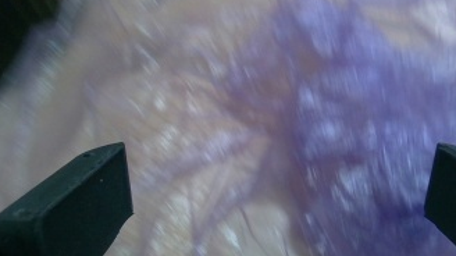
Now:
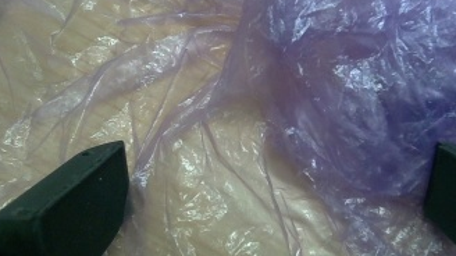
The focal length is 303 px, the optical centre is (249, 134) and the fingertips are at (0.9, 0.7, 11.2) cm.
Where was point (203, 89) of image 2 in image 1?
[243, 179]
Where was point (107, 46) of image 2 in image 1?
[172, 137]
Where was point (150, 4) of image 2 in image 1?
[205, 102]
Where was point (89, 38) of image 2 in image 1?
[158, 129]
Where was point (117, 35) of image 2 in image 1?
[179, 127]
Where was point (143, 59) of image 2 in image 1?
[199, 148]
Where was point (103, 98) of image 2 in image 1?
[169, 180]
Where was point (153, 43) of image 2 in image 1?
[206, 136]
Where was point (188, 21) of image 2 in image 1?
[233, 118]
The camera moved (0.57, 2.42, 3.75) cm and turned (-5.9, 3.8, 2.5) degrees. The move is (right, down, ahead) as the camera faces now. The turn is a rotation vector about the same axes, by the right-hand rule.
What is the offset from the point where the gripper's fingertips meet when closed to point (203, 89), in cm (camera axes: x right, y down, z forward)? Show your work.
Match in image 1: (243, 179)
Lens distortion: small
Corrected for the turn = (243, 179) rotated by (5.9, -3.8, -2.5) degrees = (224, 148)
Parallax in y = 148 - 89 = 59 px
Pixels from centre = 148 - 134 = 14 px
Depth = (focal length * move down - pixels from centre * move ahead) / parallax = (303 * 2.42 - 14 * 3.75) / 59 = (733.26 - 52.5) / 59 = 680.76 / 59 = 11.5 cm
Right of the camera = (x - centre x) * depth / focal length = (203 - 249) * 11.5 / 303 = -1.7 cm
Down from the camera = (y - centre y) * depth / focal length = (89 - 134) * 11.5 / 303 = -1.7 cm
From the fingertips = (right, down, depth) - fingertips = (-1.7, -1.7, 11.5) - (0.9, 0.7, 11.2) = (-2.6, -2.4, 0.3) cm
Between the fingers? no
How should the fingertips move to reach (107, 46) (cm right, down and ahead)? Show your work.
Match in image 1: (172, 137)
Lens distortion: small
Corrected for the turn = (172, 137) rotated by (5.9, -3.8, -2.5) degrees = (149, 109)
Parallax in y = 109 - 46 = 63 px
Pixels from centre = 109 - 134 = -25 px
Depth = (focal length * move down - pixels from centre * move ahead) / parallax = (303 * 2.42 - (-25) * 3.75) / 63 = (733.26 - (-93.75)) / 63 = 827.01 / 63 = 13.1 cm
Right of the camera = (x - centre x) * depth / focal length = (107 - 249) * 13.1 / 303 = -6.1 cm
Down from the camera = (y - centre y) * depth / focal length = (46 - 134) * 13.1 / 303 = -3.8 cm
From the fingertips = (right, down, depth) - fingertips = (-6.1, -3.8, 13.1) - (0.9, 0.7, 11.2) = (-7.0, -4.5, 1.9) cm
Between the fingers? no
